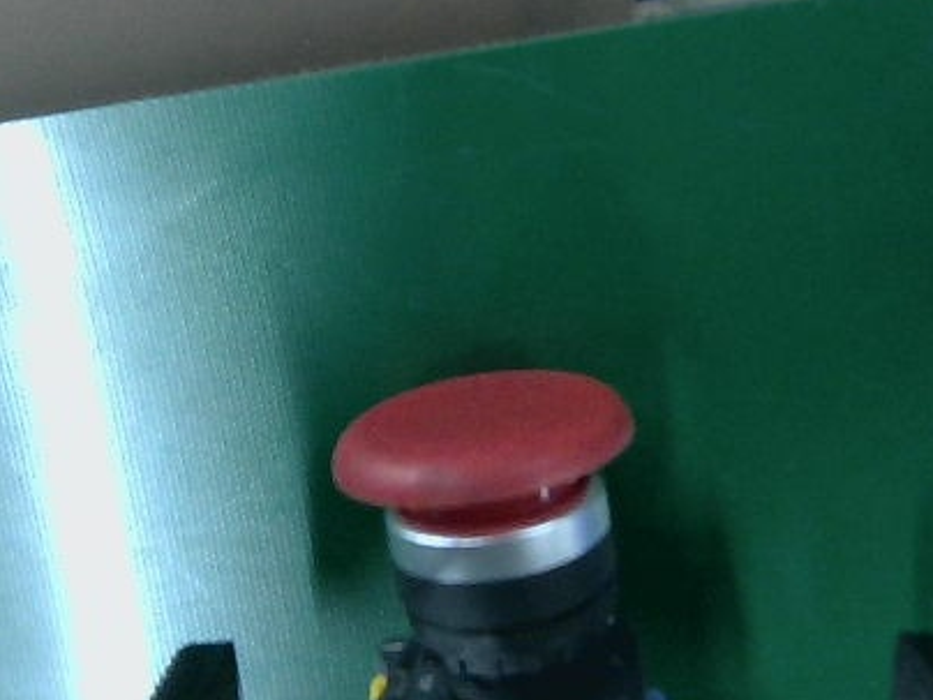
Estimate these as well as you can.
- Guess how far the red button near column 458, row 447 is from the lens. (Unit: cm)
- 14 cm
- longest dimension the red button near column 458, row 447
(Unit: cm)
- 4 cm
